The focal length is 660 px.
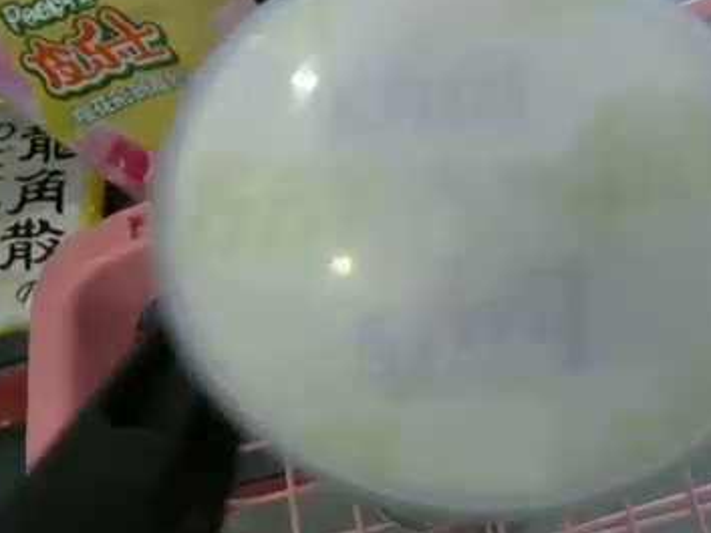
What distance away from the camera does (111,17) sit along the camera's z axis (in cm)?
31.0

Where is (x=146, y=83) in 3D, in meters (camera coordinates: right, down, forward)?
(-0.101, -0.090, 0.339)

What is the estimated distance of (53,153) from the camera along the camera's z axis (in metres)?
0.462

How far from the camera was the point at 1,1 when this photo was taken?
31.7 centimetres

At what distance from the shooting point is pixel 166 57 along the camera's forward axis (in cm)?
32.4

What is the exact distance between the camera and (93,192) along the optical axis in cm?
44.7

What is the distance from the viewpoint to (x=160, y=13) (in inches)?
11.96

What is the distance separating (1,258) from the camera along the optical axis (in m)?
0.438

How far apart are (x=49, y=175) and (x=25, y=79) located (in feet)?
0.381

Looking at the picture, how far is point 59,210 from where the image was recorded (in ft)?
1.448

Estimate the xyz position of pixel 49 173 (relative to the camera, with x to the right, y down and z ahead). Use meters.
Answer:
(-0.196, -0.060, 0.454)

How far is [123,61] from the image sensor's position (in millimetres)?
331

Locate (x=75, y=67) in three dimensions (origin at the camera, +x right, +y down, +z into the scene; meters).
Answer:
(-0.134, -0.097, 0.338)
